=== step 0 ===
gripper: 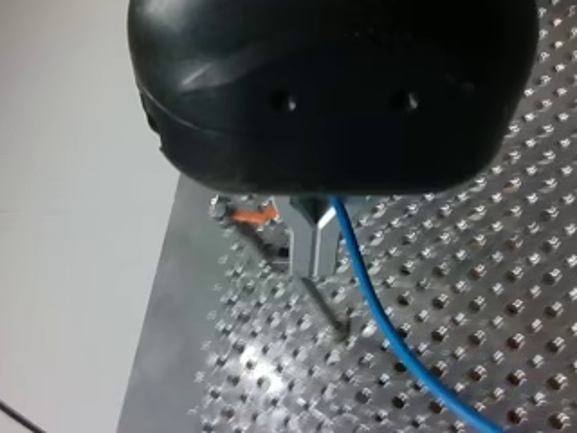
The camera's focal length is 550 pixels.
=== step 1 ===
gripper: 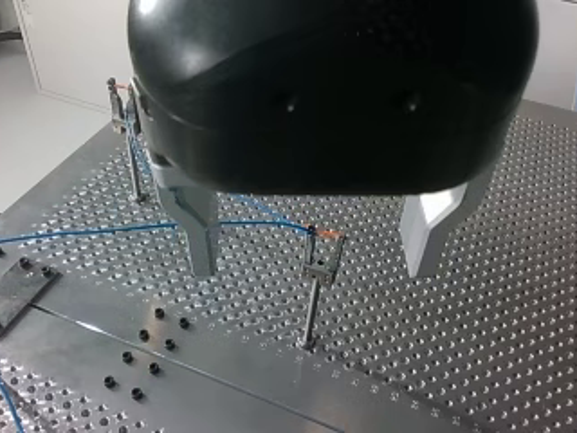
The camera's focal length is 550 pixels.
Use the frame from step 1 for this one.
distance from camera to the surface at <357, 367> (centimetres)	56
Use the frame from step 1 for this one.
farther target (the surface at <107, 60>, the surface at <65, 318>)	surface at <107, 60>
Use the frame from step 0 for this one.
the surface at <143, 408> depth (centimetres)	34
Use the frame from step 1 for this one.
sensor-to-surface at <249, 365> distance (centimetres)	55
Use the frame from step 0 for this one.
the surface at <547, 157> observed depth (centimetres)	35
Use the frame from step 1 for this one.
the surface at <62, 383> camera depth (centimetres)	52
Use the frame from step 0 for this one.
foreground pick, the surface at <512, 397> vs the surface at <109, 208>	surface at <512, 397>
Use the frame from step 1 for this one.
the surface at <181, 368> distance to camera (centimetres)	54
